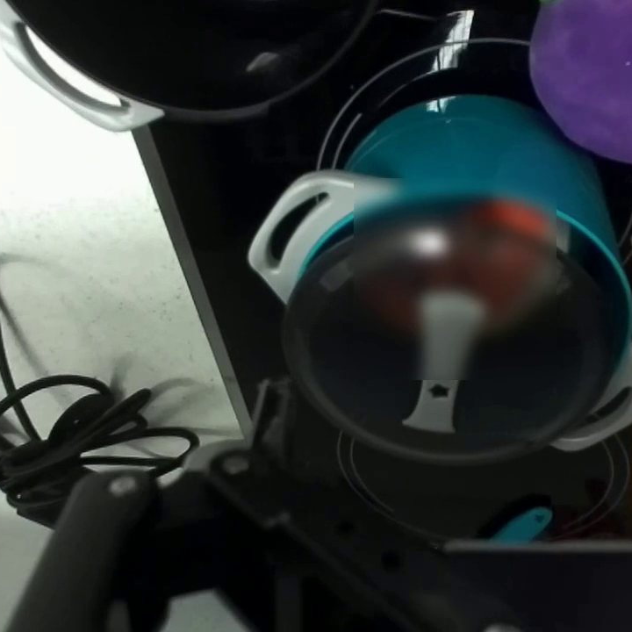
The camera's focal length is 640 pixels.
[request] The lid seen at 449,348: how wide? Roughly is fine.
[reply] Something like 11 centimetres.
